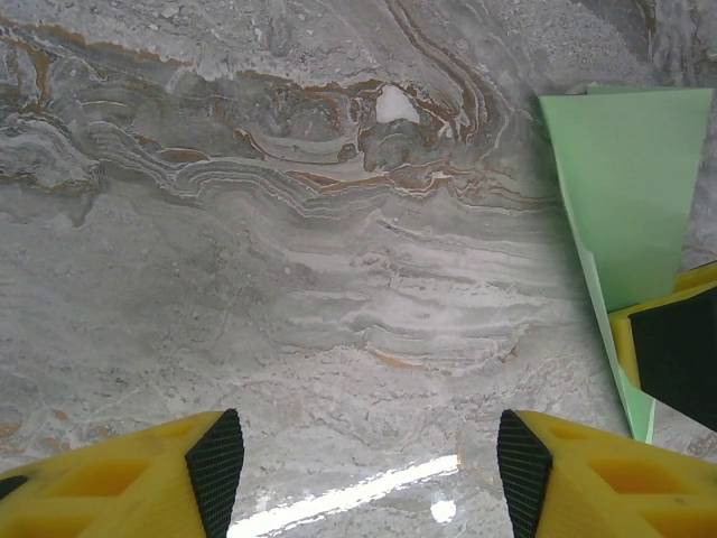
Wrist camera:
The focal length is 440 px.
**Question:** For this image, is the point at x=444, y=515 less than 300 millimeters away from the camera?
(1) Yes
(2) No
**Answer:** (1)

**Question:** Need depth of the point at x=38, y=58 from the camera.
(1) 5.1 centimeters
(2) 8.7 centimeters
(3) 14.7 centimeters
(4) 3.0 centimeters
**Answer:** (3)

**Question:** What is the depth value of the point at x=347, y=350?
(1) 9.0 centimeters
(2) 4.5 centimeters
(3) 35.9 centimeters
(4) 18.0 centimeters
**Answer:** (4)

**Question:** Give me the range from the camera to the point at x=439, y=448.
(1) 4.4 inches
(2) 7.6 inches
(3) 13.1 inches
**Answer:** (2)

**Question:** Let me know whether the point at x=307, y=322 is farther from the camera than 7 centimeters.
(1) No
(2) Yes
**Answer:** (2)

